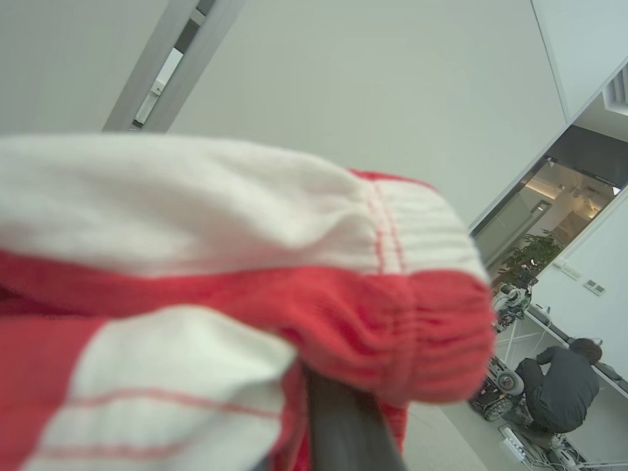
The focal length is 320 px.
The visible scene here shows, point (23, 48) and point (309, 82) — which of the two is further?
point (309, 82)

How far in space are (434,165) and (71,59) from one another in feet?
2.683

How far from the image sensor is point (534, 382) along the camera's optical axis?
7.165 ft

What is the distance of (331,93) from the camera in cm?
63.5

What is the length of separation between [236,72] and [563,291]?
3.828 m

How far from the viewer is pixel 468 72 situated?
2.522 ft

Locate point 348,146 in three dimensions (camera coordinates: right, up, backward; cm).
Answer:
(7.7, 19.7, -72.6)

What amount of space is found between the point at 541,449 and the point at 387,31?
9.266 feet

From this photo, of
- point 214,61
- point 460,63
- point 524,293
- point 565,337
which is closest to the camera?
point 214,61

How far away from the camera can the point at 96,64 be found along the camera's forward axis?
43.4cm

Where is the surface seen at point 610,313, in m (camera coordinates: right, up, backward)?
(2.557, -0.677, -2.964)

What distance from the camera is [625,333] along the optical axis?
111.55 inches

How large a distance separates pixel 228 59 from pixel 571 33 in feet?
2.969

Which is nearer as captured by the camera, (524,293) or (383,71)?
(383,71)

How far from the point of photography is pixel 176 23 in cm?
45.8

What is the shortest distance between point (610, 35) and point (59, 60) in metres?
1.352

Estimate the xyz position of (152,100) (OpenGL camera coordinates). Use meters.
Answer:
(-0.267, 0.224, -0.502)

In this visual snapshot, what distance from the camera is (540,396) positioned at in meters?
2.123

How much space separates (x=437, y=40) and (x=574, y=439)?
3505 mm

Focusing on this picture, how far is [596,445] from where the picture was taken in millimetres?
2659

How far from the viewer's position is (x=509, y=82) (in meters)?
0.855

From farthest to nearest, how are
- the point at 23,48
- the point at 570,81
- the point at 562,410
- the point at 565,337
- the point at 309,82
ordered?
the point at 565,337 > the point at 562,410 > the point at 570,81 > the point at 309,82 > the point at 23,48
